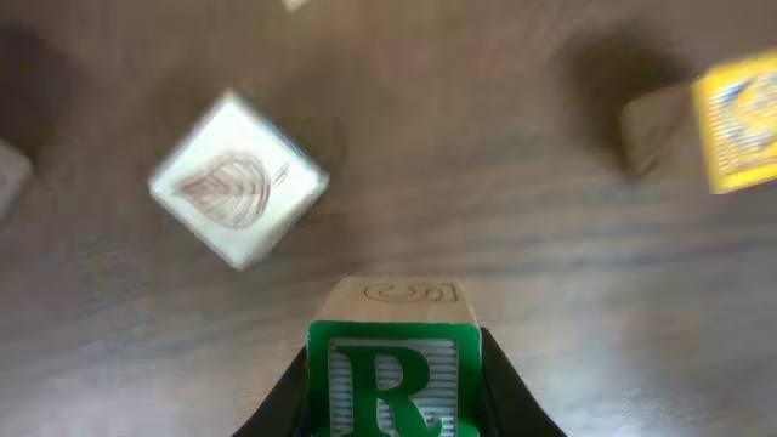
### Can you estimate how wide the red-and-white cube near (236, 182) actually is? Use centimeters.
About 3.3cm.

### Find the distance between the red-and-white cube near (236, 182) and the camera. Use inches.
About 3.9in.

